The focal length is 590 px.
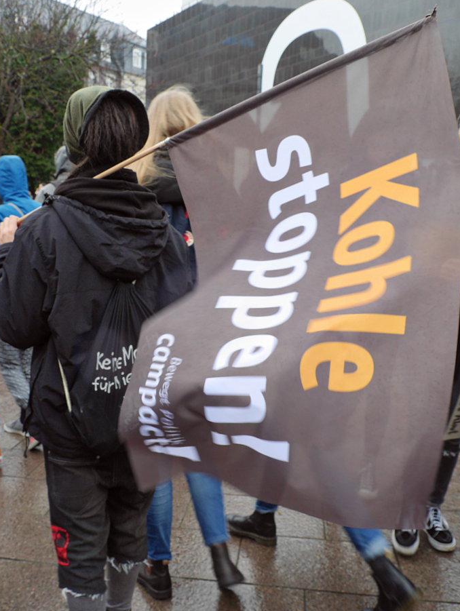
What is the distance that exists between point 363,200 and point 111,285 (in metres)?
0.79

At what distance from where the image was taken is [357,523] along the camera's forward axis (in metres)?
1.31

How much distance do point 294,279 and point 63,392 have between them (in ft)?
2.55

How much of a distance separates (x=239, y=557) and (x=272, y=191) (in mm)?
1913

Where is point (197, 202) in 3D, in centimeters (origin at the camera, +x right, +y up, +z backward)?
(-10, 32, -183)

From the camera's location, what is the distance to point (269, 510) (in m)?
2.90

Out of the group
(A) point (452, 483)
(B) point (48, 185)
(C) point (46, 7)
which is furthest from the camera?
(C) point (46, 7)

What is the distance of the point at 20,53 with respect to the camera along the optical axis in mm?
15033

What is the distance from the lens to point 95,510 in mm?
1854

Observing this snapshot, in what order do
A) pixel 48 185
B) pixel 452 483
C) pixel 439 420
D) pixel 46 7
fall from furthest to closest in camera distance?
pixel 46 7, pixel 48 185, pixel 452 483, pixel 439 420

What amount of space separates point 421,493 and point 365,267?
542 millimetres

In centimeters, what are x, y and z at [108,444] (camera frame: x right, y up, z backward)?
(-37, -42, -177)

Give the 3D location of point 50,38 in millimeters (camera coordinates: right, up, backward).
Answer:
(-4635, 6900, -15276)

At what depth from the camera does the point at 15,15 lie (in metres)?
15.1

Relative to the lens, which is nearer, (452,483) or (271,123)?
(271,123)

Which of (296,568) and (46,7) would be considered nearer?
(296,568)

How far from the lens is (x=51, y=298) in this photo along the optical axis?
5.69ft

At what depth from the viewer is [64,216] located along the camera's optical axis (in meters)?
1.73

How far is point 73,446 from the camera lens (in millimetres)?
1791

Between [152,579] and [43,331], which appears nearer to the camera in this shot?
[43,331]

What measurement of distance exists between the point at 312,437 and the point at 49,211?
3.32 ft

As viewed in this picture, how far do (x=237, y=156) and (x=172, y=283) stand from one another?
47 centimetres

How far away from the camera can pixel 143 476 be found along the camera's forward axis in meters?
1.67
